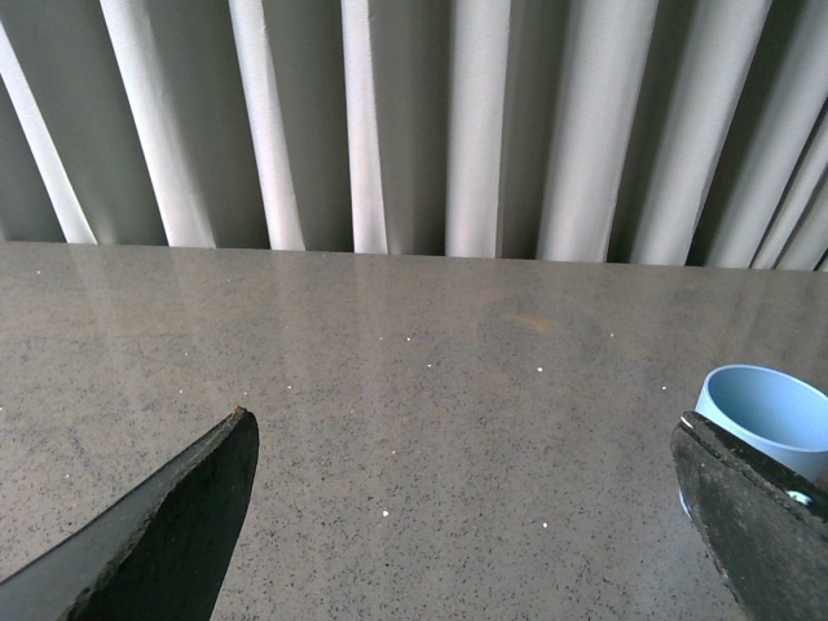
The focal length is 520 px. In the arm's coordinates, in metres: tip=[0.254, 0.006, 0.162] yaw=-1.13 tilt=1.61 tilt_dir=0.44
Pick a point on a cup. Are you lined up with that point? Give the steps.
Cup: at (769, 408)
Spot straight below the gripper: below the image
Gap right in the image ≈ 0.234 m
Gap up in the image ≈ 0.193 m
Image right, in the arm's axes = (cos(yaw), sin(yaw)) = (cos(-1.13), sin(-1.13)) = (0.427, -0.904)
Image up, in the arm's axes = (-sin(yaw), cos(yaw)) = (0.904, 0.427)
Move = gap right * image right + gap up * image up = 0.234 * (0.427, -0.904) + 0.193 * (0.904, 0.427) = (0.274, -0.129) m
Goal = tip + move = (0.254, 0.006) + (0.274, -0.129) = (0.528, -0.123) m
Length of the move = sqrt(0.274^2 + (-0.129)^2) = 0.303 m
Lined up (within 0.02 m)? 0.303 >= 0.02, so no
